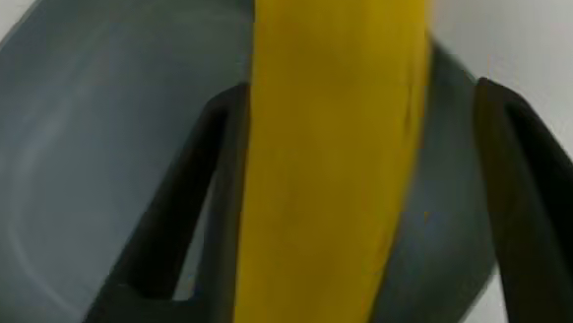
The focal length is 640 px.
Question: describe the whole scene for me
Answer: a long yellow object runs down the middle of the view, very close and blurry, between two dark gripper fingers. behind it is a dark grey, rounded dish or plate sitting on a pale surface.

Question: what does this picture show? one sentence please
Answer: it's a blurry close-up of a yellow object between black gripper fingers, over a dark grey plate or dish on a light surface.

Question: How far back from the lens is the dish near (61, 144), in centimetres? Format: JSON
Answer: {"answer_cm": 18.5}

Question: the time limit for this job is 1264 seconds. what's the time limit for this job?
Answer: the time limit is 1264 seconds.

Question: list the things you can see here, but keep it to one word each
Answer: gripper, plate, strip

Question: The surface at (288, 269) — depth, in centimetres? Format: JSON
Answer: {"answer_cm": 15.5}

